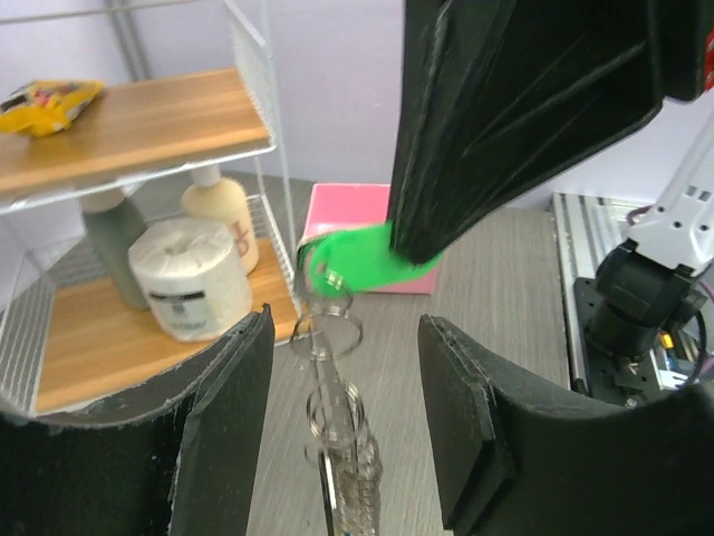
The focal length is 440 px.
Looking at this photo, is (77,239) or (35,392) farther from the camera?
(77,239)

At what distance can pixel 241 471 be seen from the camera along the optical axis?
10.5 centimetres

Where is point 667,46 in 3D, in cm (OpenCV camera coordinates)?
(7.2, -5.2, 10.1)

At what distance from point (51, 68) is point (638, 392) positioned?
847mm

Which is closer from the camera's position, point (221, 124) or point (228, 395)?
point (228, 395)

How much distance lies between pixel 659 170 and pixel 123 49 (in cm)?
88.6

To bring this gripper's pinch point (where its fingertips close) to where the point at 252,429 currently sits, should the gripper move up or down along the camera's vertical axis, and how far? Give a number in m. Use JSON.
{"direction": "down", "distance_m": 0.024}

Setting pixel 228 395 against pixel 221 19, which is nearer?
pixel 228 395

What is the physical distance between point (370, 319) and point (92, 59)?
0.591 m

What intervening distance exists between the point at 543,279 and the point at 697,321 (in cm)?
17.7

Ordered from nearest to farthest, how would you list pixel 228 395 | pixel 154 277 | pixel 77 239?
pixel 228 395
pixel 154 277
pixel 77 239

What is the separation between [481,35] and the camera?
0.091 m

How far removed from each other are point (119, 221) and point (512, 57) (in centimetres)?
46.8

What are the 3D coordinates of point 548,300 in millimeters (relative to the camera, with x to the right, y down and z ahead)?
(245, 39, 561)

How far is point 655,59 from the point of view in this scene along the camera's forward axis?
0.338 ft

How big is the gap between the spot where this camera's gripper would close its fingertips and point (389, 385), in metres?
0.344

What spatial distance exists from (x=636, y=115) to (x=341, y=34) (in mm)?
607

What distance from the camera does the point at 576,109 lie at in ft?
0.396

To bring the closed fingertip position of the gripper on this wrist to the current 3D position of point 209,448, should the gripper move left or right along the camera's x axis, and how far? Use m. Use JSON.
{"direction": "left", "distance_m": 0.024}

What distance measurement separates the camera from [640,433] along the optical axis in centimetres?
4.2

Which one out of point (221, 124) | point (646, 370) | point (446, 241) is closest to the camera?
point (446, 241)

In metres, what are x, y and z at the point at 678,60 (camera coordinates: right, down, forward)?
(0.076, -0.050, 0.103)

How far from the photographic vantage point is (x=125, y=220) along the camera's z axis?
47.1 cm

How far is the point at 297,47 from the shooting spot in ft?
2.172

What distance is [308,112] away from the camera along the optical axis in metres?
0.727

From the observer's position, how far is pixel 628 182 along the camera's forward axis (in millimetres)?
695

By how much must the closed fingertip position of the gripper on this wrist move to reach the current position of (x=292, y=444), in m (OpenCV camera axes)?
(-0.060, 0.153, 0.278)
